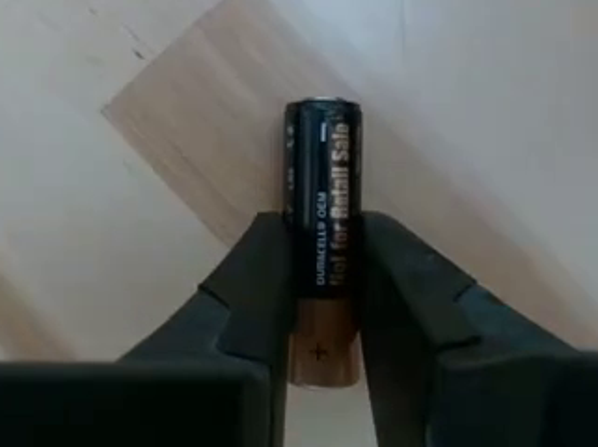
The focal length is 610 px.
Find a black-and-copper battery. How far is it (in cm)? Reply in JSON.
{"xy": [323, 121], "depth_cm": 10.2}
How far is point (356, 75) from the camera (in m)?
0.116
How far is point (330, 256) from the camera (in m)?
0.099
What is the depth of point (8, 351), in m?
0.110
